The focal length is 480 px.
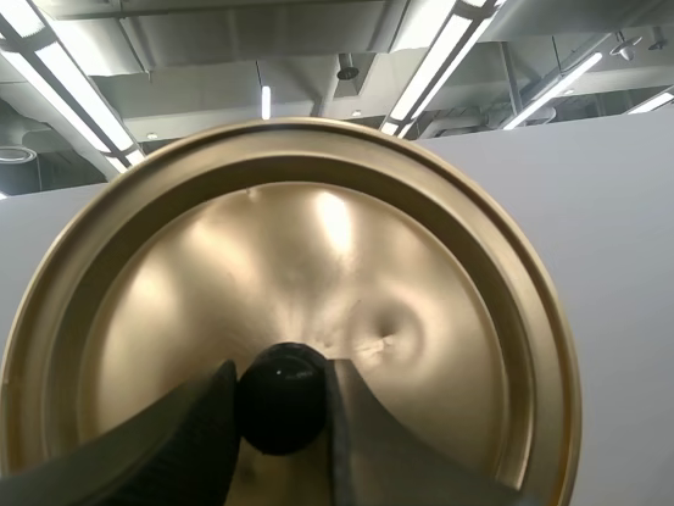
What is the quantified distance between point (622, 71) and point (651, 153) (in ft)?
13.135

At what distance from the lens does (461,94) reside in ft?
12.531

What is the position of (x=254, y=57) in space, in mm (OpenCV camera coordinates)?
(-436, -1025, 2493)

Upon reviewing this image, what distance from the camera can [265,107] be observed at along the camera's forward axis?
10.996ft

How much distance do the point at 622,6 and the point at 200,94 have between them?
2.546 meters

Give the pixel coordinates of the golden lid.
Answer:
[422, 284]

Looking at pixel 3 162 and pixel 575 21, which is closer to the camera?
pixel 575 21

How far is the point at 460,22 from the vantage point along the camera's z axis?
88.56 inches

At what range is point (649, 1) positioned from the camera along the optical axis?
2611 mm

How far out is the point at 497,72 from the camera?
3630 mm

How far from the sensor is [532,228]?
19.25 inches

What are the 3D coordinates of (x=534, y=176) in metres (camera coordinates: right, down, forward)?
(0.206, -0.080, 0.496)

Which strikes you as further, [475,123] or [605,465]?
[475,123]

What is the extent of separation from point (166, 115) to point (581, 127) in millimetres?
3257

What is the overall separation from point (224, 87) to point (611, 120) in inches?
115.63

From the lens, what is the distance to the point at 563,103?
163.81 inches

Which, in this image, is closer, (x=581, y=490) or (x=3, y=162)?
(x=581, y=490)

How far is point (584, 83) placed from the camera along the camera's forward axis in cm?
389.1
